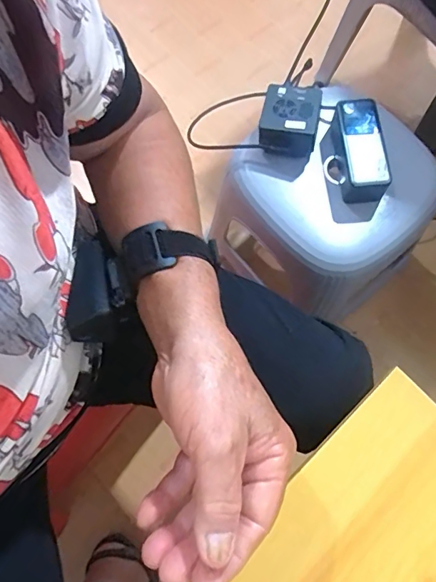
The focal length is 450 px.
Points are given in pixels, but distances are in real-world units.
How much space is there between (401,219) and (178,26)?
772mm

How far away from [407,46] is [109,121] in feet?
2.922

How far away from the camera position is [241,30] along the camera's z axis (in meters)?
1.034

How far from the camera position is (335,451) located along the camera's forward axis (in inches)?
12.64

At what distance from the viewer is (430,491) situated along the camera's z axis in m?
0.312

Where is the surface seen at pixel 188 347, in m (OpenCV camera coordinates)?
(-0.015, 0.030, 0.249)

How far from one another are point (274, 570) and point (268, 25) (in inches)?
43.15

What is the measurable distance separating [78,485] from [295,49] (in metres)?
1.004

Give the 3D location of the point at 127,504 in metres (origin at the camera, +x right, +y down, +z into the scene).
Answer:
(-0.145, 0.346, 0.767)

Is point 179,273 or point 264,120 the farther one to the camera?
point 264,120

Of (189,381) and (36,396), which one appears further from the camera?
(36,396)

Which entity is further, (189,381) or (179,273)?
(179,273)

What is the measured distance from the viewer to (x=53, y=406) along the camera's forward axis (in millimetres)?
315

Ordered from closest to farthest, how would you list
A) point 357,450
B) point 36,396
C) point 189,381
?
point 189,381 < point 36,396 < point 357,450

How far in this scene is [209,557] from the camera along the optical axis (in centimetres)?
21.9

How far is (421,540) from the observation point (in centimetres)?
30.5

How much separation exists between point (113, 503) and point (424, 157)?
0.713 meters

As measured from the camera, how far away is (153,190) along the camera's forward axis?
303 mm

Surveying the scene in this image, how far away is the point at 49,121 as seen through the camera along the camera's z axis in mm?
224

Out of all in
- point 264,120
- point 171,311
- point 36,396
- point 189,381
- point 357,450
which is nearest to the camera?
point 189,381

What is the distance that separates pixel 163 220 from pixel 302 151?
1.160 ft

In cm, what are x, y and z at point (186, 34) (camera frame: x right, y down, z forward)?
(-7.3, -60.4, 105.0)

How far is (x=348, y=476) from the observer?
0.317 metres
